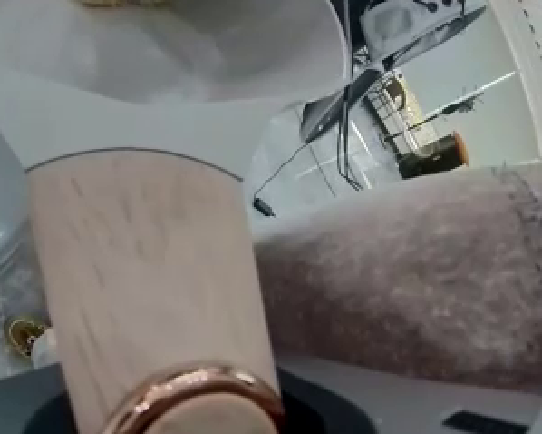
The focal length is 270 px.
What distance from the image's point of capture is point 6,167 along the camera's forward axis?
0.102m

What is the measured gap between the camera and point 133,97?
16.7cm

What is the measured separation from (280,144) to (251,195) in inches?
23.02

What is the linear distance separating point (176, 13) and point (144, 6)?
0.032 m

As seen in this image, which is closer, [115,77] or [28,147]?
[28,147]

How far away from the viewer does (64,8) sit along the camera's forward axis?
5.52 inches

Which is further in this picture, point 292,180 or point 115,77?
point 292,180

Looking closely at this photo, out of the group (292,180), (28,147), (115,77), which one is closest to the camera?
(28,147)

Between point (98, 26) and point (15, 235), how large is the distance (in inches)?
6.80

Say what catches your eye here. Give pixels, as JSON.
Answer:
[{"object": "pale wooden handle", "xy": [140, 289]}]

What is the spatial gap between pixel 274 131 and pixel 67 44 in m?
1.892

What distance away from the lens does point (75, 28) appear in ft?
0.458

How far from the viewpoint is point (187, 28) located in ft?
0.698

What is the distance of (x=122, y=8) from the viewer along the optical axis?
17.6cm

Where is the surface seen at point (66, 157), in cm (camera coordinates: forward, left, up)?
(5.1, 4.7, 1.4)

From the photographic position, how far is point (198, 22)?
21.4cm

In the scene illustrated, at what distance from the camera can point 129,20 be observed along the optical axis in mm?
179

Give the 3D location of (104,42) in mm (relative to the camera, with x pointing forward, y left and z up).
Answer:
(156, 117, 133)
